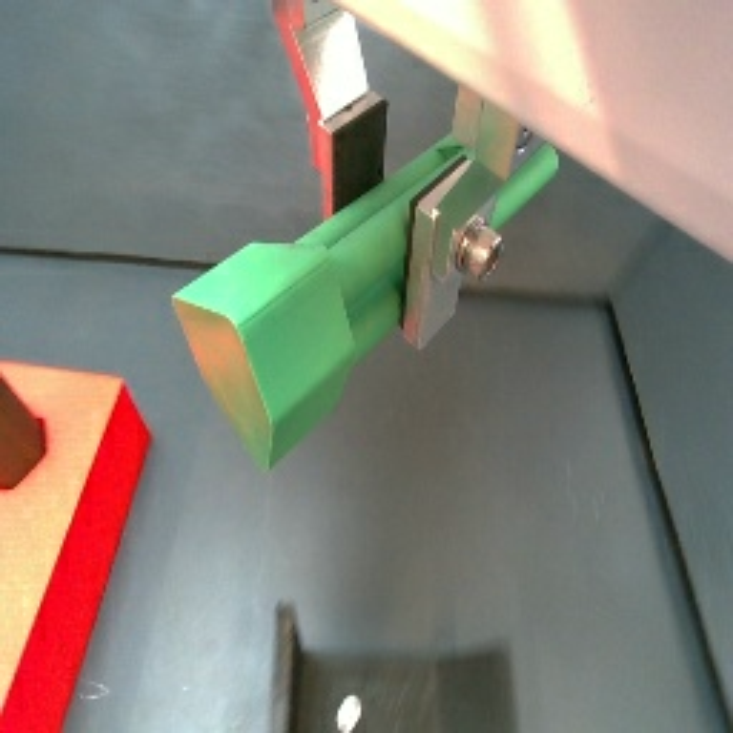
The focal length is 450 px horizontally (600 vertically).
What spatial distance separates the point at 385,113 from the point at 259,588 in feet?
0.67

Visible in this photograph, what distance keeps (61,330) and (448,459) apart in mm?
292

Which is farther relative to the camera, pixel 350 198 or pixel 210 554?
pixel 210 554

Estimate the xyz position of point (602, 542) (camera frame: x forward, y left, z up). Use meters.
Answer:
(0.273, -0.150, -0.080)

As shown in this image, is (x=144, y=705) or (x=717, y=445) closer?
(x=144, y=705)

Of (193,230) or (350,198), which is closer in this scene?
(350,198)

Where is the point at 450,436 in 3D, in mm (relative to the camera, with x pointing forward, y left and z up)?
(304, -63, -34)

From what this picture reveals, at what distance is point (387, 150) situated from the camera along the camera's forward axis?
0.34 metres

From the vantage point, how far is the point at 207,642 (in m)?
0.24

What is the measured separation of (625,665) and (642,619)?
0.02 m

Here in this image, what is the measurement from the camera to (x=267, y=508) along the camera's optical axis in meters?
0.28

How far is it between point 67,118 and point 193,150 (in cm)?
10.0

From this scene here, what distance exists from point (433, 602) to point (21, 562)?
0.21 metres

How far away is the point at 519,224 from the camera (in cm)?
34.4

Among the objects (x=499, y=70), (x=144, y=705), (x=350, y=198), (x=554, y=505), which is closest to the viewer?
(x=499, y=70)

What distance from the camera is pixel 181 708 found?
0.23 meters

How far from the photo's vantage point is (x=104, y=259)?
14.48 inches

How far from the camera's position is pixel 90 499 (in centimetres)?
23.3

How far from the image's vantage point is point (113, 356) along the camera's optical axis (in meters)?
0.33

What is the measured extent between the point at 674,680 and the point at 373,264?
252 millimetres

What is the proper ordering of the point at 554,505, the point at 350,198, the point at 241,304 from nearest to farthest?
the point at 241,304, the point at 350,198, the point at 554,505

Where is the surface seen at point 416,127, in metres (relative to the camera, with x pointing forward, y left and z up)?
(0.334, -0.044, 0.136)

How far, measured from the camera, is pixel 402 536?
0.27 m
